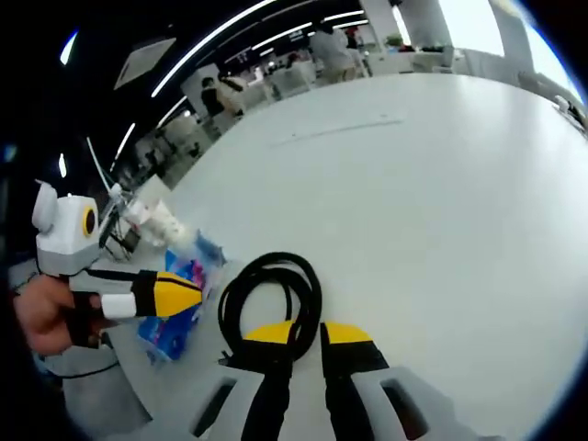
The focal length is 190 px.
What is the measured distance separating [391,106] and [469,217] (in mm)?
341

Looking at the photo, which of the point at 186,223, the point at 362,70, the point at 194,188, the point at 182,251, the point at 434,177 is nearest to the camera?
the point at 434,177

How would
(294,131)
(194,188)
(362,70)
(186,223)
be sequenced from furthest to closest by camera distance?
1. (362,70)
2. (194,188)
3. (294,131)
4. (186,223)

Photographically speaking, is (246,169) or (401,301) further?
(246,169)

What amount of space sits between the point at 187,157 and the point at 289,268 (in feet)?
14.300

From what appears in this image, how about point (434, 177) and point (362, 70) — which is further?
point (362, 70)

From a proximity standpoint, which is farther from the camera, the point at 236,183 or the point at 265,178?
the point at 236,183

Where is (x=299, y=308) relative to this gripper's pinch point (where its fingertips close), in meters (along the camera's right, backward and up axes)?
(-0.014, -0.027, -0.011)

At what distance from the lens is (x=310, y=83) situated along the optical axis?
2018 millimetres

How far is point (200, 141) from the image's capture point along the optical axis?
3.289m

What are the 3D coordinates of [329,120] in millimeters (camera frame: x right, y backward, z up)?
(61, -392, 246)

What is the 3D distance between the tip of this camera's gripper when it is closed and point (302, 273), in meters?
0.052

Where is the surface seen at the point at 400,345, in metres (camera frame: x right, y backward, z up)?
(0.068, -0.105, -0.082)

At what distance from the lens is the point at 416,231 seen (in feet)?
0.505

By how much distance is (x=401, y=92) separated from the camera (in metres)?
0.393

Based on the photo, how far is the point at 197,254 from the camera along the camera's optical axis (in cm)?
24.6

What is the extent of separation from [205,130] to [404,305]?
4.182 metres

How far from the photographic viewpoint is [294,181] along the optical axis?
0.918 feet

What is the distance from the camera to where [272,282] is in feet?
0.600

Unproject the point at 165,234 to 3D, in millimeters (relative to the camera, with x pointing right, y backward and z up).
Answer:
(-256, -299, -11)

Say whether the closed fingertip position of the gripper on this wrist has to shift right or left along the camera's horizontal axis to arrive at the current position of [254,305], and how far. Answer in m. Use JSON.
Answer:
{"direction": "left", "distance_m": 0.058}

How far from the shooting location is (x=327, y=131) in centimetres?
35.4

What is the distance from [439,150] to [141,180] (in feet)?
15.784

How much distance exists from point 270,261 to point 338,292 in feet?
0.243

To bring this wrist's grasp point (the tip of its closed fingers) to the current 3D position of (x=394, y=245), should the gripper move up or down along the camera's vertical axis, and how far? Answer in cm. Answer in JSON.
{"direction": "up", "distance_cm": 4.1}

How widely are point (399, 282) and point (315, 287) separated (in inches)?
2.62

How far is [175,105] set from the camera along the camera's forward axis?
118.20 inches
